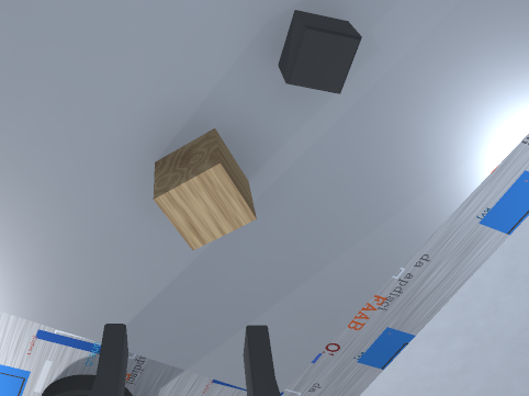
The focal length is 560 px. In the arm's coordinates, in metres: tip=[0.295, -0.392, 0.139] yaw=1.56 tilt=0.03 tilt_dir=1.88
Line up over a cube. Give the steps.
Cube: at (203, 190)
Where the gripper would land: (176, 56)
Error right in the picture: about 0.015 m
Error up in the picture: about -0.064 m
Picture right, in the arm's axes = (cos(yaw), sin(yaw)) = (cos(1.56), sin(1.56)) = (0.011, 1.000)
Picture up, in the arm's axes = (-sin(yaw), cos(yaw)) = (-1.000, 0.011)
Move = error right * picture right + error up * picture up = 0.015 * (0.011, 1.000) + (-0.064) * (-1.000, 0.011) = (0.064, 0.014) m
Goal = tip + move = (0.295, -0.392) + (0.064, 0.014) = (0.359, -0.378) m
Distance to move = sqrt(0.064^2 + 0.014^2) = 0.066 m
Lined up to begin with (within 0.02 m)? 0.066 >= 0.02, so no
